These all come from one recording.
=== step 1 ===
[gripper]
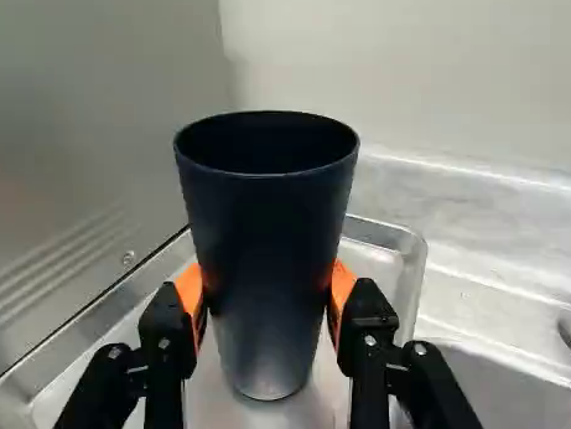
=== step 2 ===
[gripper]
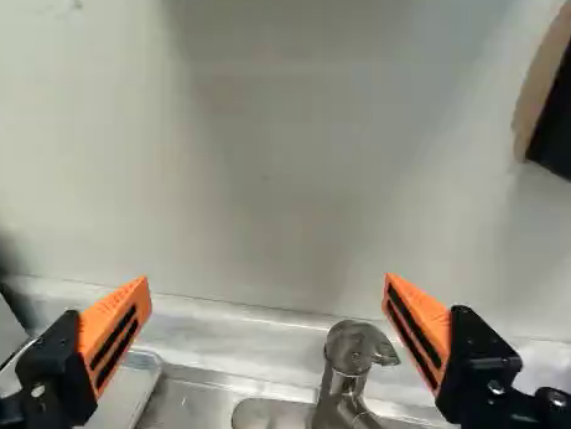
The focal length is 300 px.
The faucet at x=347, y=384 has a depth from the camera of 29.5 cm.
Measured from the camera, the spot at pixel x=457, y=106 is 27.5 cm away.
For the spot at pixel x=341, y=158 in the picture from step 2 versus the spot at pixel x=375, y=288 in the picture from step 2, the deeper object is the spot at pixel x=375, y=288 in the picture from step 2.
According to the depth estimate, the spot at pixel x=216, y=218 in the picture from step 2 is 36.7 cm from the camera.
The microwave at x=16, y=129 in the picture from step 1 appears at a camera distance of 15.7 cm.
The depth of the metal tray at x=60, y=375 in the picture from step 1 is 20.9 cm.
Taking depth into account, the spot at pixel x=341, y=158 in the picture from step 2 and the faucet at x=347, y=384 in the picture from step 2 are 22.6 cm apart.
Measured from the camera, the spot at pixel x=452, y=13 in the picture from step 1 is 27.0 cm away.
